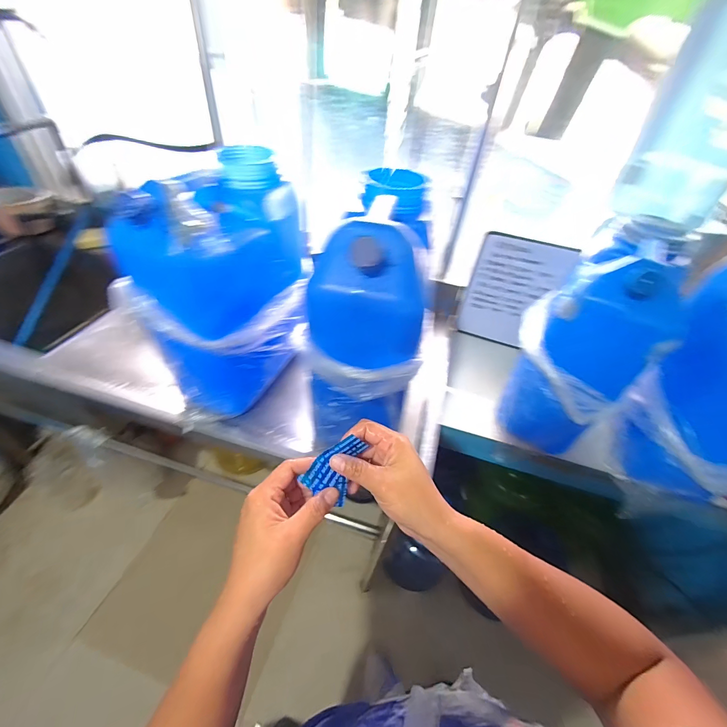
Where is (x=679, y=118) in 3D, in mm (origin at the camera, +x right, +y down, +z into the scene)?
(606, -471, 636)

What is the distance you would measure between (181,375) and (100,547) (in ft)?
3.878

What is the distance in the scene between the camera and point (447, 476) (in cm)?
141.9

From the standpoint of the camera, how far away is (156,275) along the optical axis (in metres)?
0.457

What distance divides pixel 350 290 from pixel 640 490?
2.360 feet

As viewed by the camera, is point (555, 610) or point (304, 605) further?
point (304, 605)

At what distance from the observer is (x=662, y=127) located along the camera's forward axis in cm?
65.3

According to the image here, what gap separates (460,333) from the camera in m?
1.004

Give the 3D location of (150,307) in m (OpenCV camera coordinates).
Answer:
(-0.307, -0.081, 0.476)

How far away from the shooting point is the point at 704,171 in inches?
26.47

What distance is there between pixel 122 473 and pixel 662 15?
244.0 cm

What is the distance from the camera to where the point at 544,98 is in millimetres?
1307

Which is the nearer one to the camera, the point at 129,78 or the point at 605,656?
the point at 605,656

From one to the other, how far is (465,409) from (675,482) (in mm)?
407

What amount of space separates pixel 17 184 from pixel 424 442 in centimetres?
149.3

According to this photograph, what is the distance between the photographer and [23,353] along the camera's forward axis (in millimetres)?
765

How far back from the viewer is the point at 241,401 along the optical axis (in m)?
0.671

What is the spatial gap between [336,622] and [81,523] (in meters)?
1.021

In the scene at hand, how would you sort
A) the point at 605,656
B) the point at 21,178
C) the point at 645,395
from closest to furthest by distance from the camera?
the point at 605,656 < the point at 645,395 < the point at 21,178

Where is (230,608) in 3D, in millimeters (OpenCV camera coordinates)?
(-102, 187, 253)

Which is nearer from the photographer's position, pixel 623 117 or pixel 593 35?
pixel 593 35

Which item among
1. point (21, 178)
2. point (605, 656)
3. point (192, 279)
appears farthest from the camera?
point (21, 178)

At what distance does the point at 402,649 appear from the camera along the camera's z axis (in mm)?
1153
